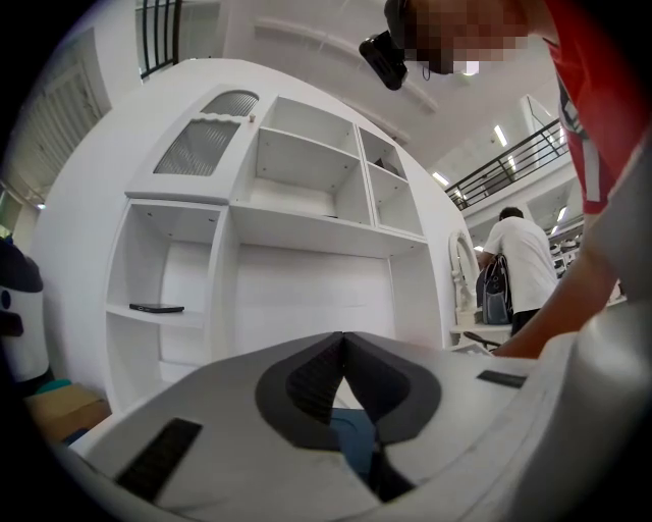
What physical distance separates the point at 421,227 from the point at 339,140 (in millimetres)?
616

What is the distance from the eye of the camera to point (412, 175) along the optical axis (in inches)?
48.40

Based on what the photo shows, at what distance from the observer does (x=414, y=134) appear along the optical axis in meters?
3.80

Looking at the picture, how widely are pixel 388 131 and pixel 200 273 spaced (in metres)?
5.93

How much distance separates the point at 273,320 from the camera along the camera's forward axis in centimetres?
47.6

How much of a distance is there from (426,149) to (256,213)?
20.213 ft

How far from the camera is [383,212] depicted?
0.80 m

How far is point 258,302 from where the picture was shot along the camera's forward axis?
0.47 meters

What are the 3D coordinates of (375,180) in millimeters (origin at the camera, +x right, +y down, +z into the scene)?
(206, -357, 631)

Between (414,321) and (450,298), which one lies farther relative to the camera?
(450,298)

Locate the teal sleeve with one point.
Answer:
(350,439)

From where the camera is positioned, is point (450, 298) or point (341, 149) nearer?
point (341, 149)

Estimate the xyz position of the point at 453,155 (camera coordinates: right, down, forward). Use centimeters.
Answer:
(410.7, -347.6, 365.8)

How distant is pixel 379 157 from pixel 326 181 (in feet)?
1.43

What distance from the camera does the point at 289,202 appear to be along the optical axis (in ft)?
2.02

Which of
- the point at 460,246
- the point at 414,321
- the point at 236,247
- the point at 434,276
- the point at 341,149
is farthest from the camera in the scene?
the point at 460,246

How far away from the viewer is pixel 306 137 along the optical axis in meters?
0.68

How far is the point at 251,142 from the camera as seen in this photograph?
1.113 feet
